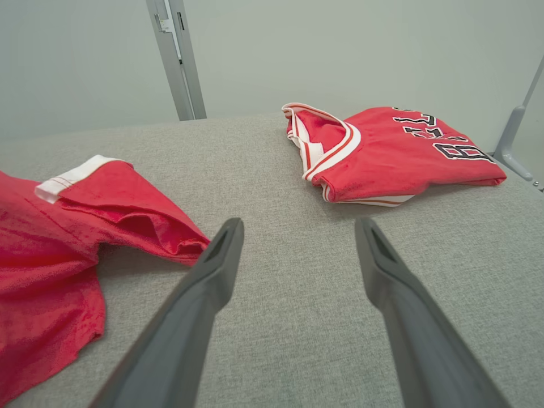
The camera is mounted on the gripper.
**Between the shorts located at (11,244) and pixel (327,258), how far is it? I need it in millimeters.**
The Euclidean distance from pixel (327,258) to the shorts located at (11,244) measures 209 millimeters.

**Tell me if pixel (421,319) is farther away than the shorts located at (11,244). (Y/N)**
N

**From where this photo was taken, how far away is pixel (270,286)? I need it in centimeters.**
The camera sees pixel (270,286) at a depth of 20.6 centimeters.

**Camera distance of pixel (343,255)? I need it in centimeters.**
Measured from the camera, pixel (343,255) is 22.2 centimeters away.

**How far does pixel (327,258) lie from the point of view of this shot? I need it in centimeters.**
The z-distance from the camera to pixel (327,258) is 22.1 centimeters.

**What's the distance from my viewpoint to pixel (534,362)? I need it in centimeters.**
Looking through the camera, pixel (534,362) is about 16.1 centimeters away.

